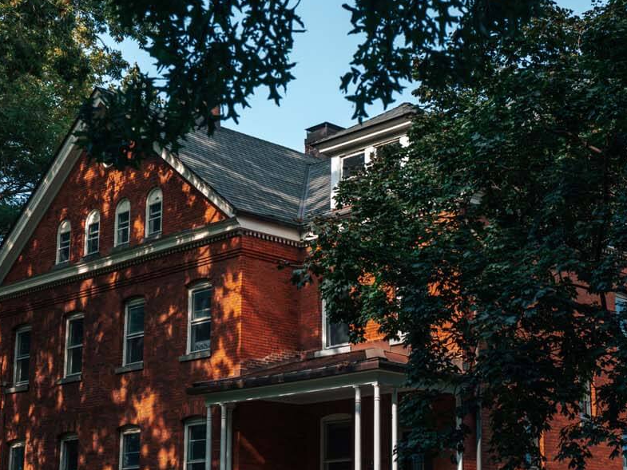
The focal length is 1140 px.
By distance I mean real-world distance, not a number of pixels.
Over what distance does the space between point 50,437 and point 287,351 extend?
773 centimetres

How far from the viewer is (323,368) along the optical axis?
71.3 ft

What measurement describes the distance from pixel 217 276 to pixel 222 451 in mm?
4342

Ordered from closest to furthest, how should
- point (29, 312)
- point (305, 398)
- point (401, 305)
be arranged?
point (401, 305), point (305, 398), point (29, 312)

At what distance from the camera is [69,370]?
29.8 meters

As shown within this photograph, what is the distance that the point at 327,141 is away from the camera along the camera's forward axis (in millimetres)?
26580

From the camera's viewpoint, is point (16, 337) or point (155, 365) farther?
point (16, 337)

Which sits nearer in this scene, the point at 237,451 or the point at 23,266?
the point at 237,451

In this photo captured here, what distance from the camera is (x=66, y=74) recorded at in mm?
25236

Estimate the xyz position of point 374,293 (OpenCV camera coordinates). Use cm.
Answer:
(89, 86, 1668)

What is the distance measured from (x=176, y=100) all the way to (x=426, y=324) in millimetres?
7096

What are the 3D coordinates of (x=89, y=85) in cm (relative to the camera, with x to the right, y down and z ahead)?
(-600, -399, 3106)

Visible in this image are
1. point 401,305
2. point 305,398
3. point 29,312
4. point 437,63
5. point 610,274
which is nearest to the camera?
point 437,63

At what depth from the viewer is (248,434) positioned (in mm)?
24505

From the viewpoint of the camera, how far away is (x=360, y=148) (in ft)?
85.2

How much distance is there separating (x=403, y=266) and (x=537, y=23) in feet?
13.1

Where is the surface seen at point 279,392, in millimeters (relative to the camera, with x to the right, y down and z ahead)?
(-672, 3173, 22759)

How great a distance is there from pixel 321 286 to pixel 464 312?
2.73 m

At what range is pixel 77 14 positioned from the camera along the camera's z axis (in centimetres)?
2701

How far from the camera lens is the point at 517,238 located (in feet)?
50.7

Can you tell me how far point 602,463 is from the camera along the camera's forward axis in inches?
997

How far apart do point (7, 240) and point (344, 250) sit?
1780cm

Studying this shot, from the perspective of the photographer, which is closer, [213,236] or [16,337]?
[213,236]
